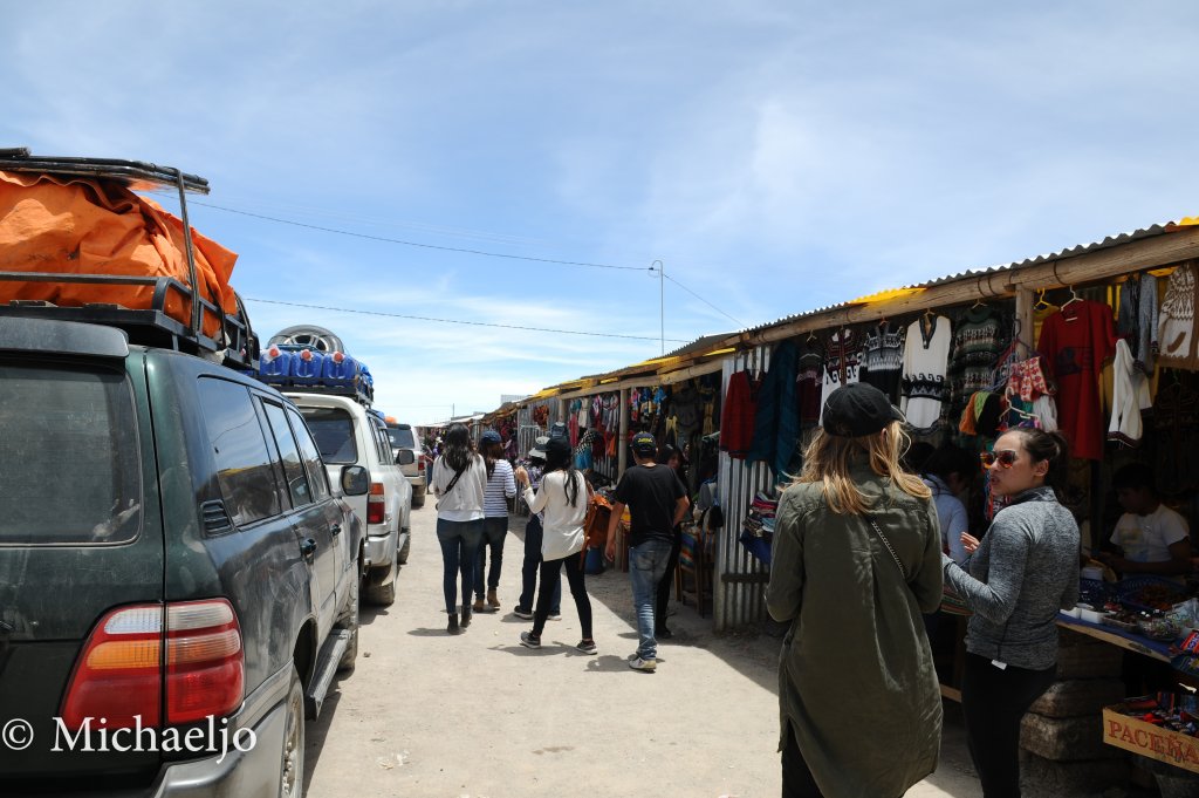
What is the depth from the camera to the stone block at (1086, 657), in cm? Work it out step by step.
Opposite edges: (1058, 655), (1123, 655)
True size across the line of sight ≈ 36.4 cm
Size in pixels = 1123 - 1058 = 65 px
Focal length ≈ 820 px
Distance = focal length * true size / size in pixels = 820 * 36.4 / 65 = 459.2 cm
